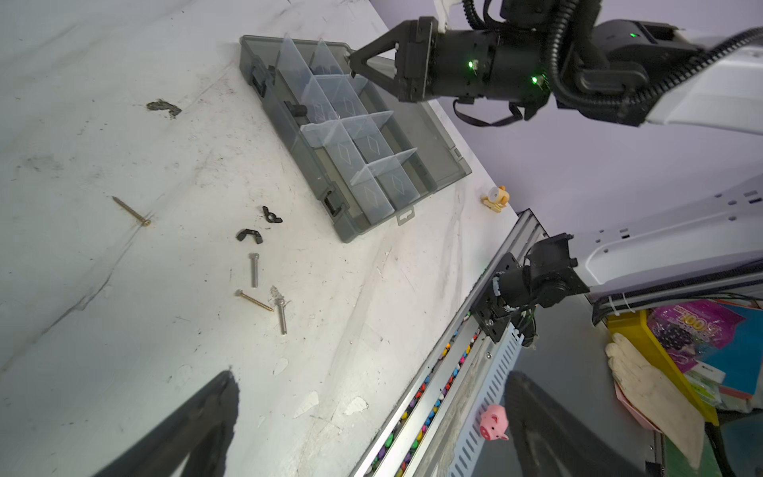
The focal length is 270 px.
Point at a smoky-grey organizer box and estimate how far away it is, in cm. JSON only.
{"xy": [372, 167], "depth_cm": 39.2}
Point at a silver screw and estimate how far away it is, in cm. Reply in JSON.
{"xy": [279, 300], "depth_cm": 30.2}
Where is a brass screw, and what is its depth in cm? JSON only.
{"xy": [144, 221], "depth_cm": 26.4}
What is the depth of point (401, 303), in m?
0.388
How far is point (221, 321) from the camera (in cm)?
26.7
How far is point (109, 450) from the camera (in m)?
0.200
